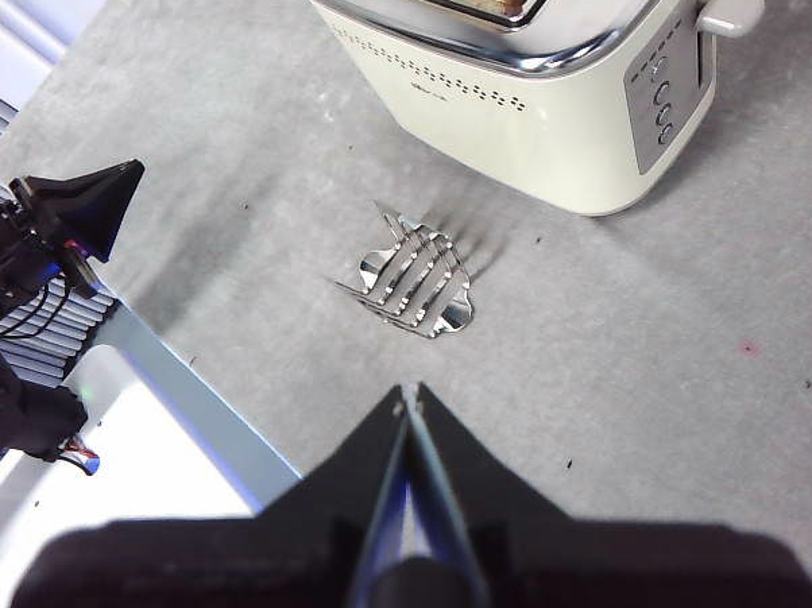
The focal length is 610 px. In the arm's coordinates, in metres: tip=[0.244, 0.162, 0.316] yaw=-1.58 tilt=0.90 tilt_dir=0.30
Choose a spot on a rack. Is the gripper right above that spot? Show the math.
Rack: pixel (416, 278)
Spot straight below the gripper: (581, 544)
Error right in the image ≈ -0.107 m
Error up in the image ≈ 0.200 m
Image right, in the arm's axes = (cos(yaw), sin(yaw)) = (cos(-1.58), sin(-1.58)) = (-0.009, -1.000)
Image up, in the arm's axes = (-sin(yaw), cos(yaw)) = (1.000, -0.009)
Move = error right * image right + error up * image up = -0.107 * (-0.009, -1.000) + 0.200 * (1.000, -0.009) = (0.201, 0.105) m
New position = tip + move = (0.244, 0.162) + (0.201, 0.105) = (0.445, 0.267) m
Distance to move = sqrt(0.201^2 + 0.105^2) = 0.227 m
Lined up (within 0.02 m)? 0.227 >= 0.02, so no
